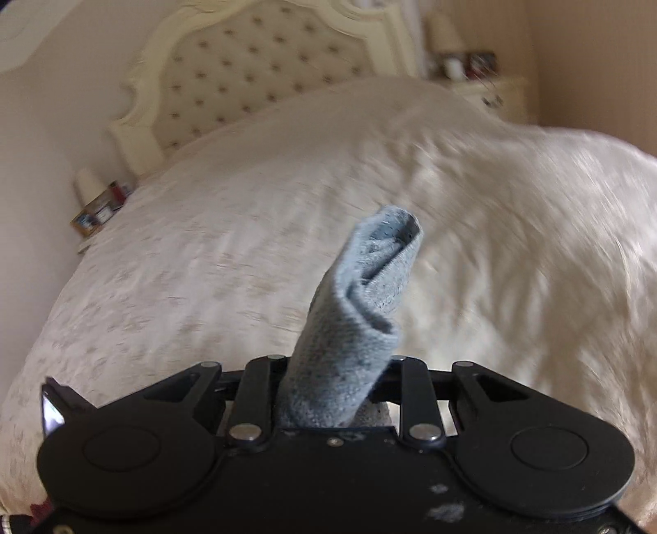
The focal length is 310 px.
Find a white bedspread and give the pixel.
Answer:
(246,246)

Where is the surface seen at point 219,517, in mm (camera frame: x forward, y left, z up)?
(36, 19, -39)

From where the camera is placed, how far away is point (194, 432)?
53 millimetres

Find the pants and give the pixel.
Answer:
[361, 304]

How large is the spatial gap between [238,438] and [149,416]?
22 mm

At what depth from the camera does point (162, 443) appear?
47 mm

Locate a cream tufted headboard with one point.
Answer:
(246, 70)

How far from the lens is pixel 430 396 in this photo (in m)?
0.074

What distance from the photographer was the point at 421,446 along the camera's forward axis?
5.3 centimetres

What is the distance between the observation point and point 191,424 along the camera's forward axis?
5.5 cm

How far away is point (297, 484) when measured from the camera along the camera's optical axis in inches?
1.68

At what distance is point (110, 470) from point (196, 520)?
0.072ft

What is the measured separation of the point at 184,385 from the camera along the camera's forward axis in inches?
3.11

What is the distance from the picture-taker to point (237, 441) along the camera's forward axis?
54 millimetres

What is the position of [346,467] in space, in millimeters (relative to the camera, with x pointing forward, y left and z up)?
(48, -2, -34)
